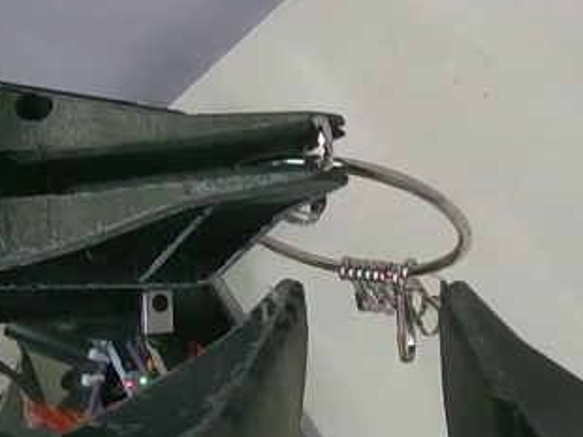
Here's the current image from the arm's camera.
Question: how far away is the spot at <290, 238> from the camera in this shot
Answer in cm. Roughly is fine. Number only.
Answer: 64

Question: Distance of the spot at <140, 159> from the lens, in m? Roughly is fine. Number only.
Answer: 0.21

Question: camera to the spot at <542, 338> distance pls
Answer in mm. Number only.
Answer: 479

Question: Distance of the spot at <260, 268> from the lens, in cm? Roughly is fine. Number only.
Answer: 64

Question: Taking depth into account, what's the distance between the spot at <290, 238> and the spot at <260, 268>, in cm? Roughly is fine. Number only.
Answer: 4

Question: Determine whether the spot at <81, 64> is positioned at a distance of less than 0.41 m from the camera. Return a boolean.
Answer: False

